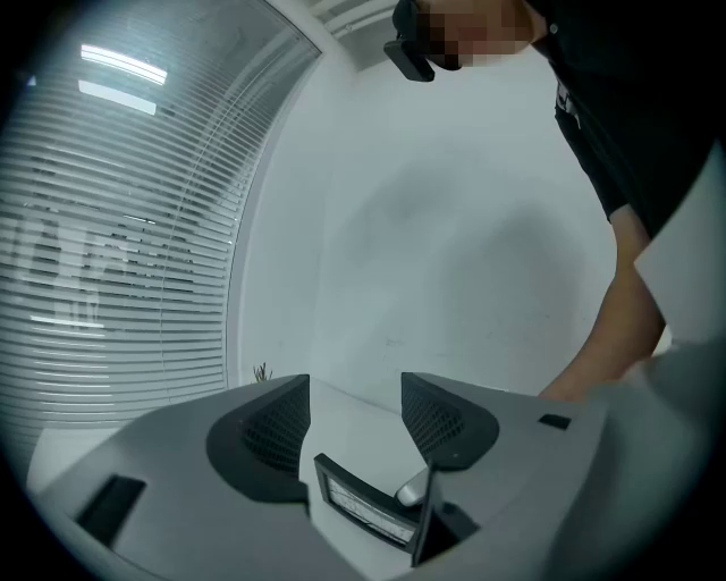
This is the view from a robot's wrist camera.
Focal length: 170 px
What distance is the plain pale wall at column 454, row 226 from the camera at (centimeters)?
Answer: 41.7 centimeters.
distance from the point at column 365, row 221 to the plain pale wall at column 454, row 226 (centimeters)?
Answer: 28.4 centimeters.
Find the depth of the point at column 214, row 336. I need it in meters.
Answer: 0.343 meters.
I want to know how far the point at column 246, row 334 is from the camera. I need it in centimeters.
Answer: 41.2 centimeters.
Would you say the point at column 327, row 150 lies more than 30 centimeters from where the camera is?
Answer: Yes.
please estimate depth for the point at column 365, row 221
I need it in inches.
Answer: 22.1 inches.
